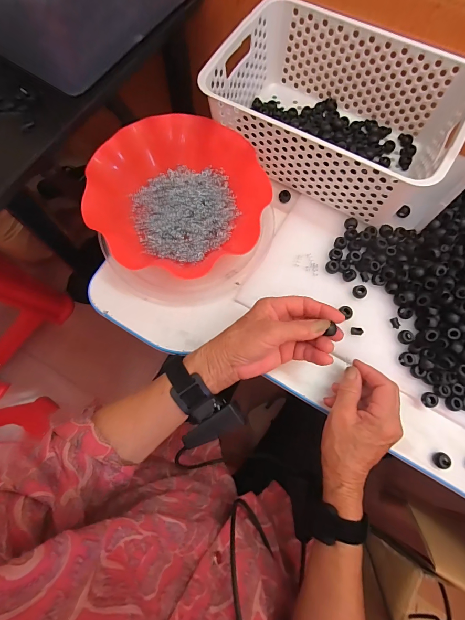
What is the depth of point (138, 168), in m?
0.387
